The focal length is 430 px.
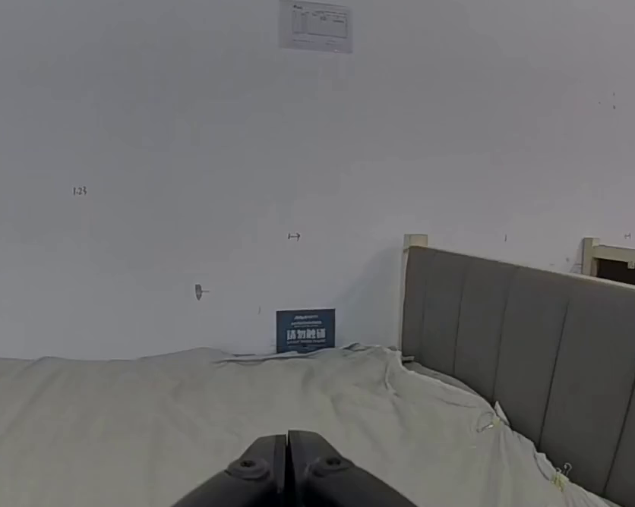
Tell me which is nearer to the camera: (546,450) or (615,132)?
(546,450)

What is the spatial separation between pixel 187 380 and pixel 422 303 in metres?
0.613

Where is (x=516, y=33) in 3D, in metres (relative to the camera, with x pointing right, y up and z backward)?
(0.739, 0.806, -1.354)

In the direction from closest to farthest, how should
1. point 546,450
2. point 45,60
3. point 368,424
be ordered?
point 546,450
point 368,424
point 45,60

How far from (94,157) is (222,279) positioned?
50.3 centimetres

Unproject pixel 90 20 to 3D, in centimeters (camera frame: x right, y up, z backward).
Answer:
(-65.2, 68.0, -101.8)

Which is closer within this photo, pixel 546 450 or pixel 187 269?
pixel 546 450

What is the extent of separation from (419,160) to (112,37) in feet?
3.265

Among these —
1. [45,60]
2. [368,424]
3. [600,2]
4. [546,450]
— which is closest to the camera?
[546,450]

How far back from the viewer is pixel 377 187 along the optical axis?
1.280m

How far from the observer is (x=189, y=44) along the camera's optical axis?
1.101 metres

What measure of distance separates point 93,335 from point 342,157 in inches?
35.16

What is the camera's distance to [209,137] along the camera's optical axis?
114.6 cm

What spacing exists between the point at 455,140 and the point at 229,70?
2.416 feet

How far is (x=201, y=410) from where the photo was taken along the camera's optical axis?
80.1cm

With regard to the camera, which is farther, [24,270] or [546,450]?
[24,270]

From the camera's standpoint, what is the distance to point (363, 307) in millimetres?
1304

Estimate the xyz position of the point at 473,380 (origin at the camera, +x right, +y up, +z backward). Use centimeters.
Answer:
(32.1, -25.9, -82.7)

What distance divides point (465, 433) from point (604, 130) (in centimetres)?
148.5

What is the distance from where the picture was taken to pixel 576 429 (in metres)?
0.534

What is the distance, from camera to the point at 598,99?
1483 millimetres

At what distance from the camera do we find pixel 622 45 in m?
1.507

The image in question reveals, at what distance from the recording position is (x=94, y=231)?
1.090m
